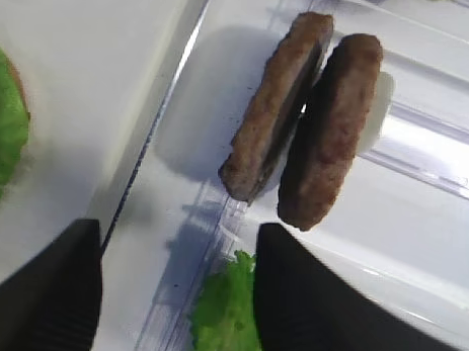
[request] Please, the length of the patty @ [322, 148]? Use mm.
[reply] 83
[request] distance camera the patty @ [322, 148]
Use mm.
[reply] 186
